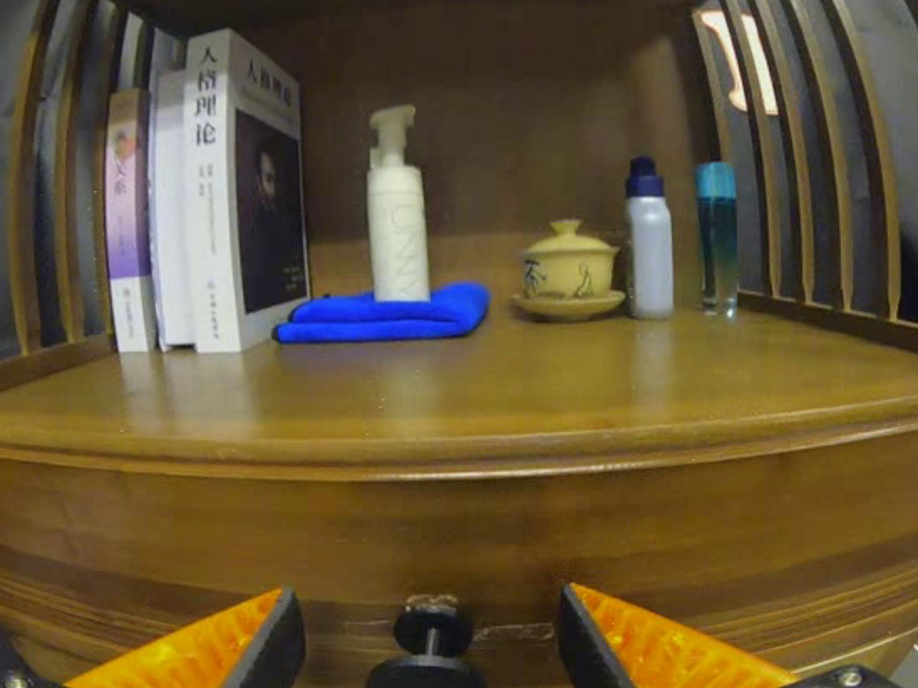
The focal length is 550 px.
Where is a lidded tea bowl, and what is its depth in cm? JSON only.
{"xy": [570, 268], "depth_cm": 38.1}
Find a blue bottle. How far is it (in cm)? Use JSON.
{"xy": [716, 235], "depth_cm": 39.6}
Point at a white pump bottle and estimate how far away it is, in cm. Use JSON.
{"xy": [396, 210], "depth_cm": 39.7}
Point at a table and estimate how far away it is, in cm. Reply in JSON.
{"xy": [483, 400], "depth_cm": 20.6}
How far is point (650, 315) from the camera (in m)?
0.386
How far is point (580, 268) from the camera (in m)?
0.381
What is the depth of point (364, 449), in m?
0.167
